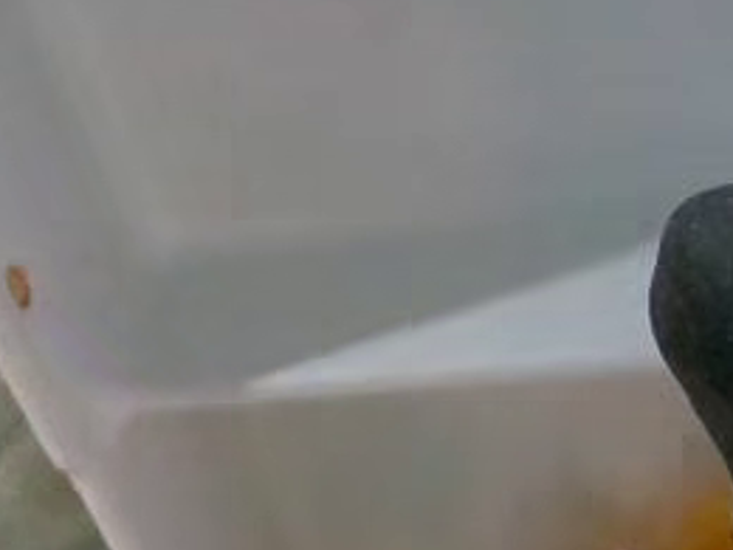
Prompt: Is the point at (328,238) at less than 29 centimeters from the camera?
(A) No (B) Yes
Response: A

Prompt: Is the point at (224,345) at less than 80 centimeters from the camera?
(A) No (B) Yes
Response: B

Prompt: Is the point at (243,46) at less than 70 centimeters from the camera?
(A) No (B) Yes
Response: B

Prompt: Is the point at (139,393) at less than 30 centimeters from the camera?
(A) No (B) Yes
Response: A

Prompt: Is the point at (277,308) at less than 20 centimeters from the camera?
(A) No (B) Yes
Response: A

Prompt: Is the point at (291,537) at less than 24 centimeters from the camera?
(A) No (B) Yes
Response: A

